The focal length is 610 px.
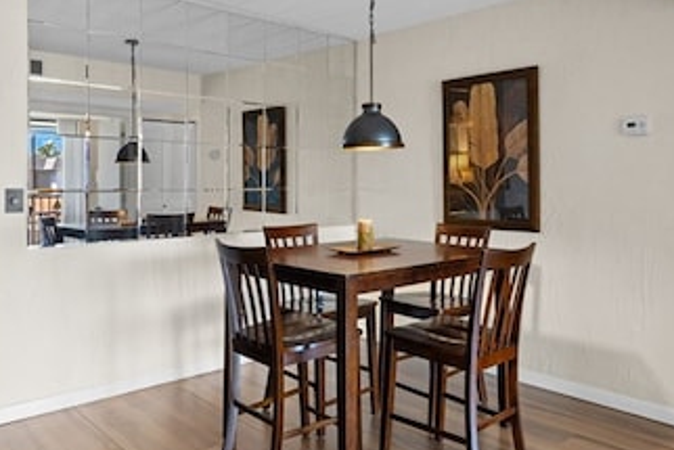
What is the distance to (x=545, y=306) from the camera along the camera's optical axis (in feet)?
12.5

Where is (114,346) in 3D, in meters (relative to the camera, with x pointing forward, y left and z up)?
(3.71, 1.33, -0.72)

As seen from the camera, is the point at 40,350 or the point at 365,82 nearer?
the point at 40,350

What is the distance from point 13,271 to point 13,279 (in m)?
0.04

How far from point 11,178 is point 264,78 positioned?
6.23 ft

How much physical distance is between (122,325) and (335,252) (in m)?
1.47

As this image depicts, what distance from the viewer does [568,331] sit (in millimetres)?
3695

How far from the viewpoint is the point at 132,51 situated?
12.2 feet

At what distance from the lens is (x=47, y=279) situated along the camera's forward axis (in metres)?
3.42

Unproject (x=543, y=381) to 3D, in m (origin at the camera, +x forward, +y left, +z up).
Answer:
(3.82, -1.28, -0.96)

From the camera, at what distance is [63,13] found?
11.8 feet

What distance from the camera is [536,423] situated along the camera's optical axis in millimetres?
3267

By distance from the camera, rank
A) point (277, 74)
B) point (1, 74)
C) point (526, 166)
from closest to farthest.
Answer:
point (1, 74) < point (526, 166) < point (277, 74)

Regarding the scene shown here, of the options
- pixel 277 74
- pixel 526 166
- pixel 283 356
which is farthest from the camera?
pixel 277 74

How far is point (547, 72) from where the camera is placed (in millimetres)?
3682

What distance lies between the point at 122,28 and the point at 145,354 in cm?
209

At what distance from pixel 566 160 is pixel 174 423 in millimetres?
2685

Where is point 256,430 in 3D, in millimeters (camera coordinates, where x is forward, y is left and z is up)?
(3218, 412, -1049)

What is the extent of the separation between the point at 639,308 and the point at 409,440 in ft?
4.82

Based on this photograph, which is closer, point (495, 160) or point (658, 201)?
point (658, 201)

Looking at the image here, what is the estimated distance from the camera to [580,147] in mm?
3565

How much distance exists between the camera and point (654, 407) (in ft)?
10.9

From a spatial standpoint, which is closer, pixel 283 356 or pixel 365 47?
pixel 283 356
